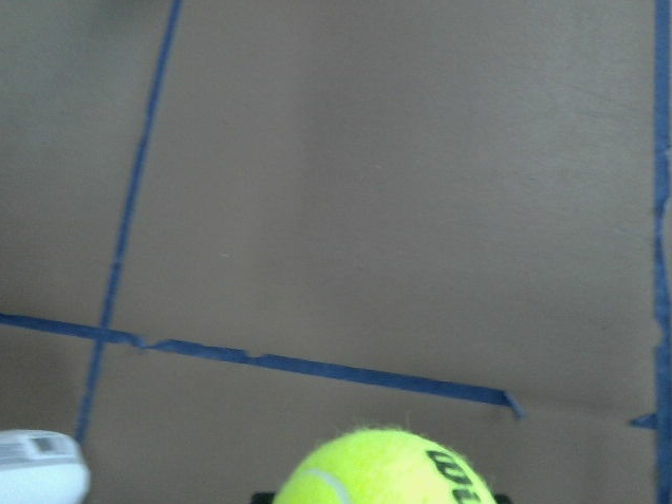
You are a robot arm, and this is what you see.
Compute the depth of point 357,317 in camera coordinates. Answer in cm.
34.9 centimetres from the camera.

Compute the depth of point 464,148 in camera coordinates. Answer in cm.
36.1 centimetres from the camera.

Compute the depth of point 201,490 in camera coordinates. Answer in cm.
34.6 centimetres from the camera.

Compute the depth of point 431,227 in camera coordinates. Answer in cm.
35.2 centimetres from the camera.

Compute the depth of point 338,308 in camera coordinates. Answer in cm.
35.4 centimetres from the camera.

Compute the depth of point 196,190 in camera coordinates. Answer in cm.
40.6 centimetres from the camera.

